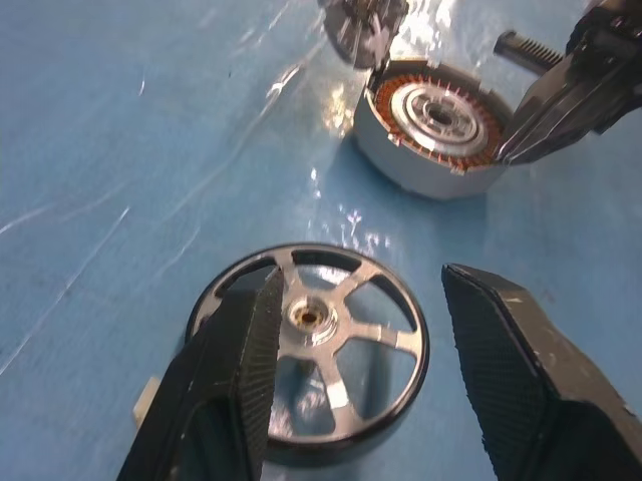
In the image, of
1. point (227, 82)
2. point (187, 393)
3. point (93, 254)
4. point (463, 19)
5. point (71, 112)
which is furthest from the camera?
point (463, 19)

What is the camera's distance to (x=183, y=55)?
0.787 feet

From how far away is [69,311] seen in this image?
0.150 m

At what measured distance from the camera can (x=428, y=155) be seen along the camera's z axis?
0.200 meters

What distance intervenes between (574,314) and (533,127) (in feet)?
0.338

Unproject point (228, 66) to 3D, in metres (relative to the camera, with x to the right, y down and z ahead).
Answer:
(-0.059, -0.113, 0.243)

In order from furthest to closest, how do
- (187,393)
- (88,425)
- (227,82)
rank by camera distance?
(227,82)
(88,425)
(187,393)

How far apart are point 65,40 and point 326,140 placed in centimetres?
16.7

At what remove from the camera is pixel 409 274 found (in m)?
0.194

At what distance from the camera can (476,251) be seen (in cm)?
21.4

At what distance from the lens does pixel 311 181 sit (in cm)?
21.1

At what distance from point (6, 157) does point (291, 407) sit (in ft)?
0.568

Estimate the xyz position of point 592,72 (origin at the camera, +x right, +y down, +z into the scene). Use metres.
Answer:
(0.124, -0.080, 0.176)

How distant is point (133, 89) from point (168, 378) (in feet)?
0.673

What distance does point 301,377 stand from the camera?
15.2cm

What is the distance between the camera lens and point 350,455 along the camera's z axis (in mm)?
116

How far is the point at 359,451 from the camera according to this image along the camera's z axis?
11.6 cm

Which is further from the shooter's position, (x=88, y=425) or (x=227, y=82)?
(x=227, y=82)

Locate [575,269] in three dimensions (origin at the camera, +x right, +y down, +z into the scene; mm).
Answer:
(146, 13, 224)

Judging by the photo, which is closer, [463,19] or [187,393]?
[187,393]

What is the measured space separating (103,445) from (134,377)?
0.023 m

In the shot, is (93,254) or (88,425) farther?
(93,254)

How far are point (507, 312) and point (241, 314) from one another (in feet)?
0.165
